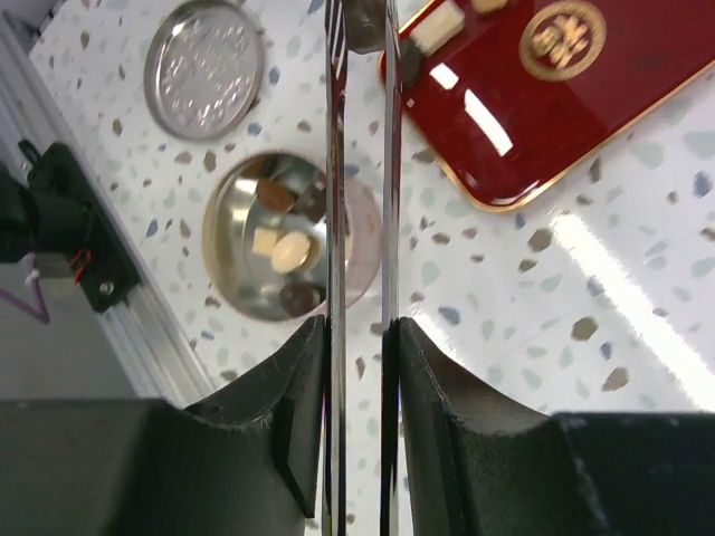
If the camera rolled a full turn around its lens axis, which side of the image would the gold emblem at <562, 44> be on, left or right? right
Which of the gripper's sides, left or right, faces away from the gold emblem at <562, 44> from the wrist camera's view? left
